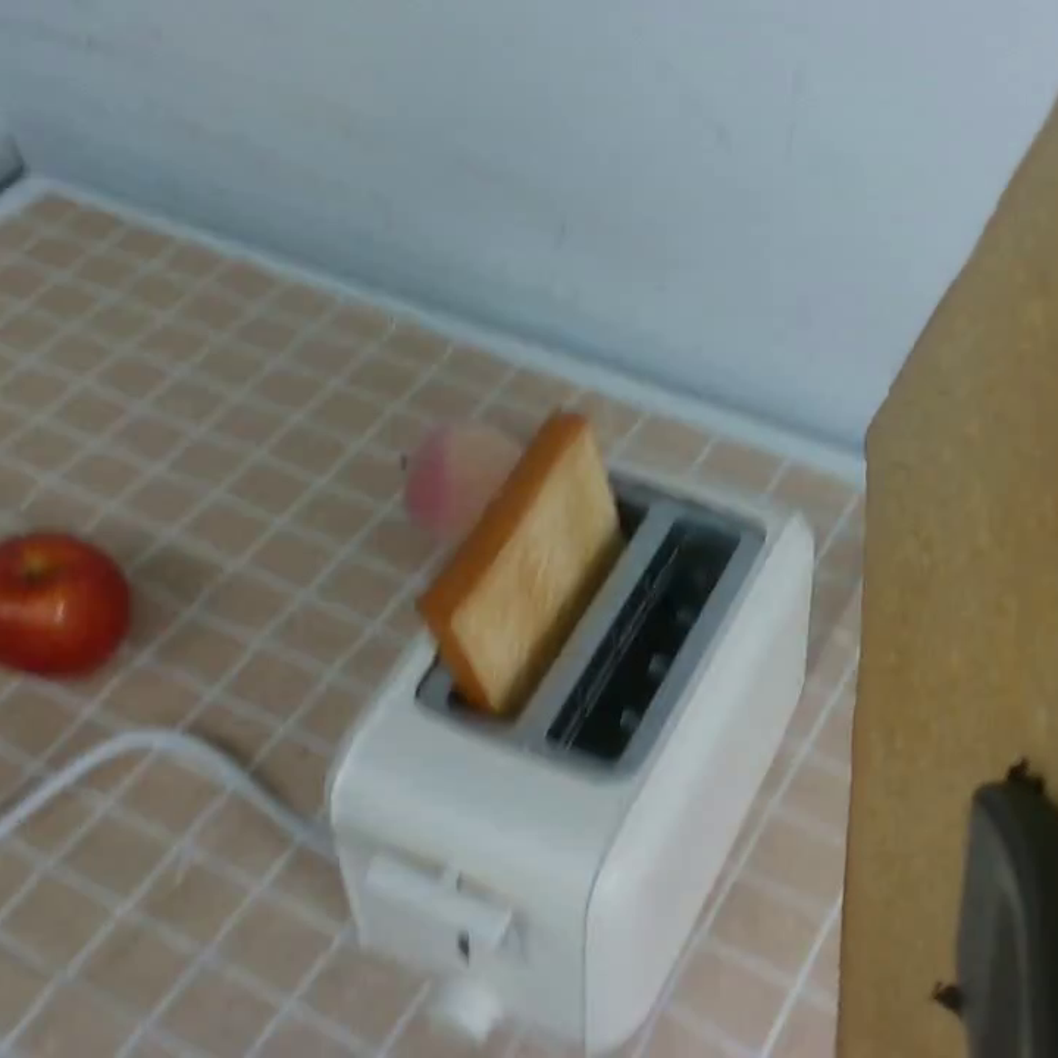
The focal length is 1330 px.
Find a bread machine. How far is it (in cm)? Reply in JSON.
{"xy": [578, 795], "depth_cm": 46.8}
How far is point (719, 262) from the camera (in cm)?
76.4
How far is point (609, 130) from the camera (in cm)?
73.9
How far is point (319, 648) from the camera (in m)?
0.726
